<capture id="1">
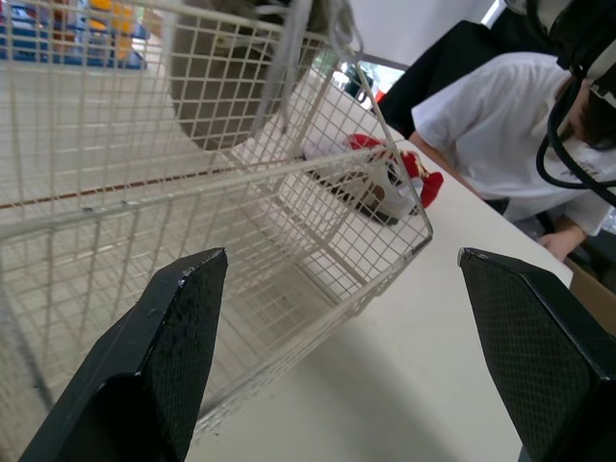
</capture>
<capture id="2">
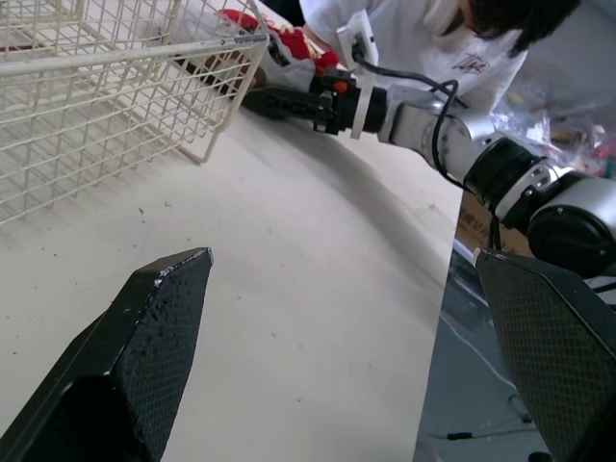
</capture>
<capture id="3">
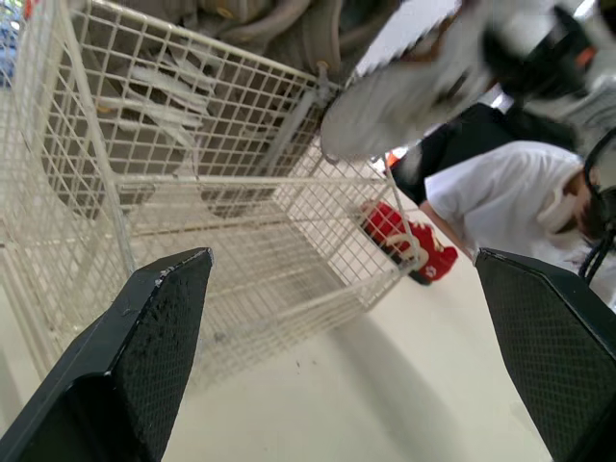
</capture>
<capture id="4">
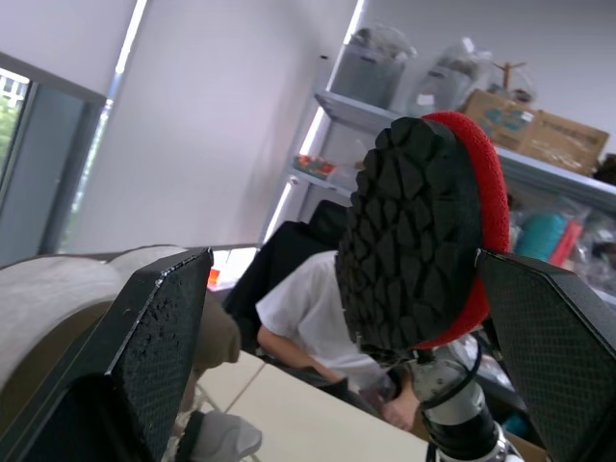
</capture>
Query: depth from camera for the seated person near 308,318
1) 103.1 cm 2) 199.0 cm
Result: 1
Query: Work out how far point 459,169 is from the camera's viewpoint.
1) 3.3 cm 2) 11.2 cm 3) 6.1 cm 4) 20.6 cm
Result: 2
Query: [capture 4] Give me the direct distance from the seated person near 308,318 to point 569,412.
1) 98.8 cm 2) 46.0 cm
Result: 1
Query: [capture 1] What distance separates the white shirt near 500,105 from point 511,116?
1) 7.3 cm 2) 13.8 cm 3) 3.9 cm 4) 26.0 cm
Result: 3
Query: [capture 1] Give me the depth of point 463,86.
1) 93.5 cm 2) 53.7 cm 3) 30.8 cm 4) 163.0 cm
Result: 1
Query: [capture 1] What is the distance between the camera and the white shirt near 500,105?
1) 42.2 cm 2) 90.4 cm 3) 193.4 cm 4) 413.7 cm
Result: 2
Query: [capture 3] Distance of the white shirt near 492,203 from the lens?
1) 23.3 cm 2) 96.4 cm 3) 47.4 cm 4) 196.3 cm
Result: 2
